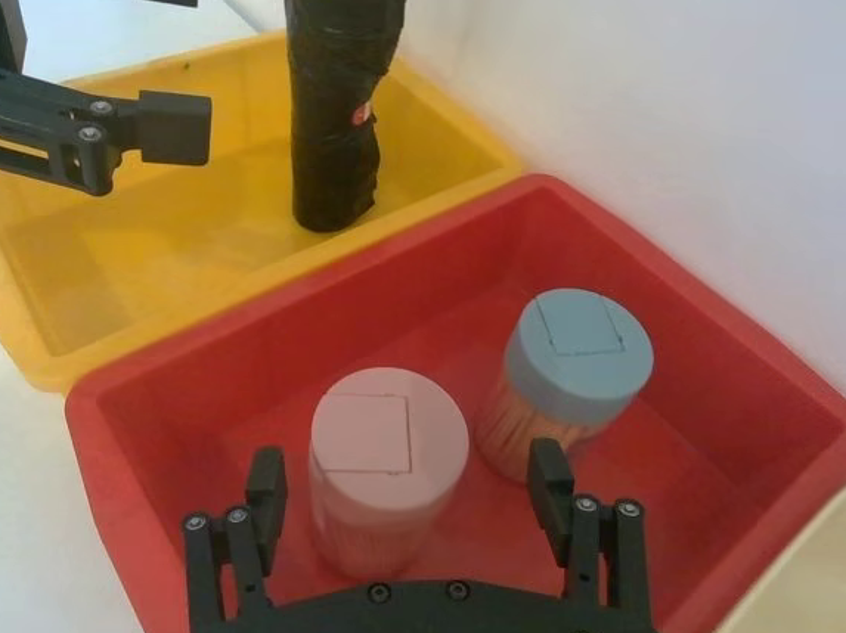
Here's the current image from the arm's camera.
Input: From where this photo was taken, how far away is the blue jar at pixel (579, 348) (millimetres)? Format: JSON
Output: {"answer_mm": 199}
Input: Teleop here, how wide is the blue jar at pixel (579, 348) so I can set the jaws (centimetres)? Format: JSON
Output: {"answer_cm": 4.3}
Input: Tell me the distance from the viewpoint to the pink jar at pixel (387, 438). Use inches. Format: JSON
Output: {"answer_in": 6.8}
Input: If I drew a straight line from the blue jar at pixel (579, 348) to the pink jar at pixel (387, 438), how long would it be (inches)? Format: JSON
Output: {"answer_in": 3.0}
